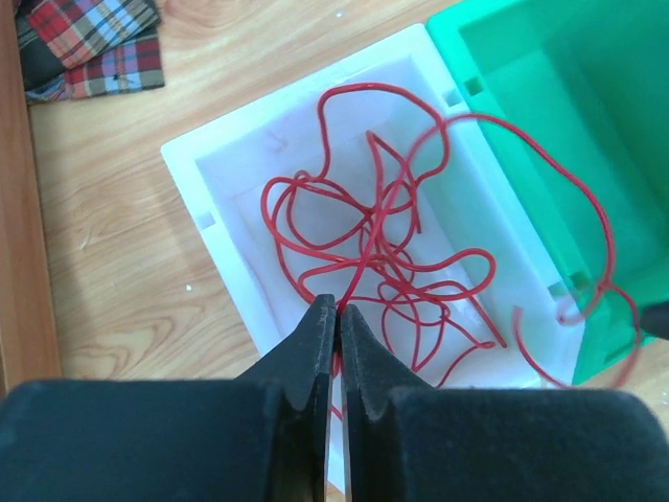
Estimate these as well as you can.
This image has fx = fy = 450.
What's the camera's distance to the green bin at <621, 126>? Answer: 25.8 cm
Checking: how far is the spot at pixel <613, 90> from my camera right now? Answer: 25.2 cm
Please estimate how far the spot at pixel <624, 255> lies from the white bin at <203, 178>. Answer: 23.4 cm
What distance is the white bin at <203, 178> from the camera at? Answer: 18.1 cm
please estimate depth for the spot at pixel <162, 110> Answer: 26.2 cm
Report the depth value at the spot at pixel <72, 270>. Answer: 25.3 cm
